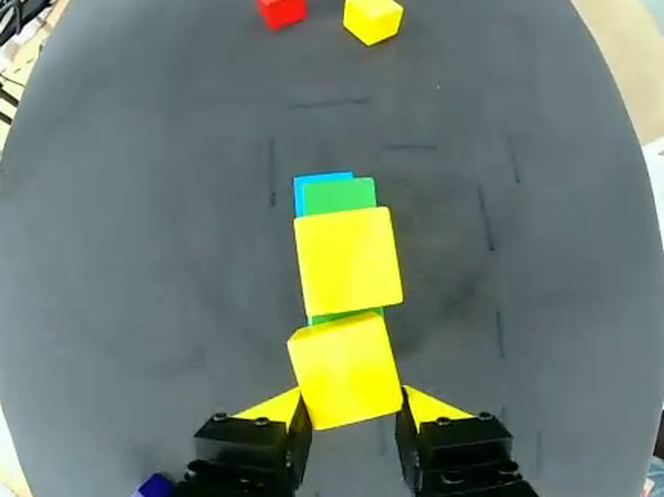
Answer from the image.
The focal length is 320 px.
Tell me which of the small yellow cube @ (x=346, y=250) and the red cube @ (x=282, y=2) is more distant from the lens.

the red cube

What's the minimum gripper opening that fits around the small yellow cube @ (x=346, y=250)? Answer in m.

0.029 metres

